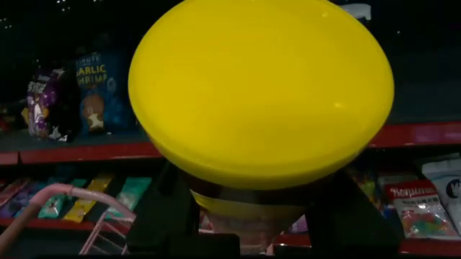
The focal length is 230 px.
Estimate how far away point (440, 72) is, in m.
0.501
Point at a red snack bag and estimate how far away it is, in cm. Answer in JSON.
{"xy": [413, 196], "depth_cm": 67.2}
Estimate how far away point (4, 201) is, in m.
1.132
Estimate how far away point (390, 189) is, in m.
0.705
